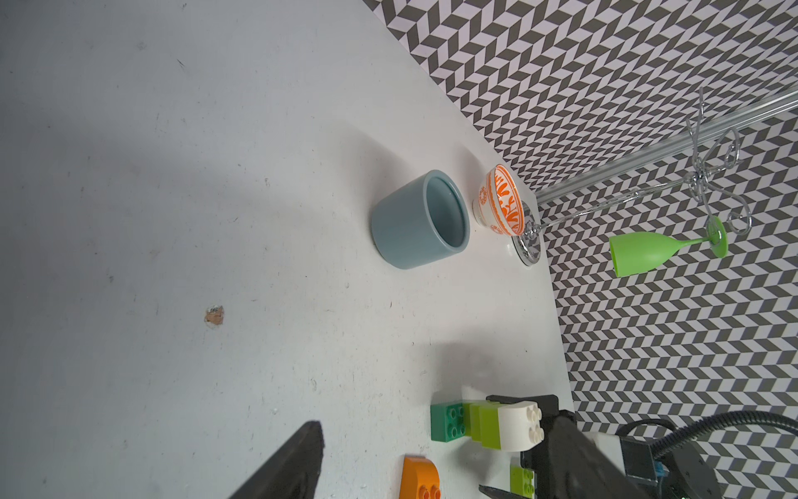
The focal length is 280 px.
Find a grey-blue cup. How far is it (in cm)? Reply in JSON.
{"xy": [419, 219], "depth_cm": 24.4}
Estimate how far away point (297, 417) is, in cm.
19.2
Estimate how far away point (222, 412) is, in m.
0.160
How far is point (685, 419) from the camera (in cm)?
62.3
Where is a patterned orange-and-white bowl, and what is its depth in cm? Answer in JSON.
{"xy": [497, 201], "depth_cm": 42.9}
